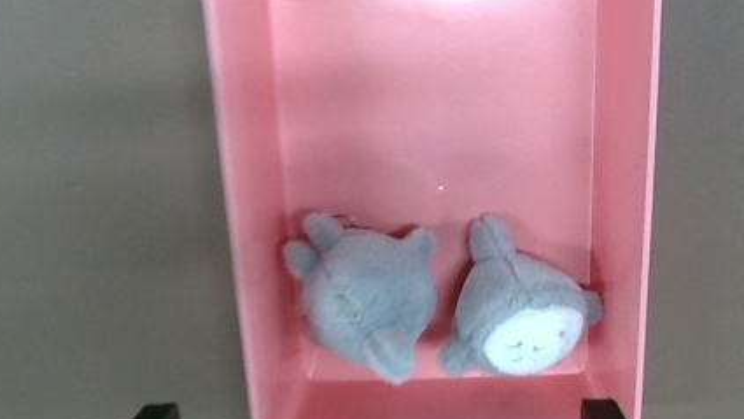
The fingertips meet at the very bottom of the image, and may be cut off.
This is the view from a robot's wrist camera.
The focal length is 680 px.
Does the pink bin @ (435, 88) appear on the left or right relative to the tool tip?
right
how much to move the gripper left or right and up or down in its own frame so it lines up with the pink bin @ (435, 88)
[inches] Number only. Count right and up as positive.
(0.8, 3.0)
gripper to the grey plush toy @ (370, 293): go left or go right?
left
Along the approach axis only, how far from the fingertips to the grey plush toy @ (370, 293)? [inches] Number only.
10.4
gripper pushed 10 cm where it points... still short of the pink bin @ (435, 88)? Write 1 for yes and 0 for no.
1
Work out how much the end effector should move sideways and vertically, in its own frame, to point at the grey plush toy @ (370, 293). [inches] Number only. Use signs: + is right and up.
(-0.9, -2.1)
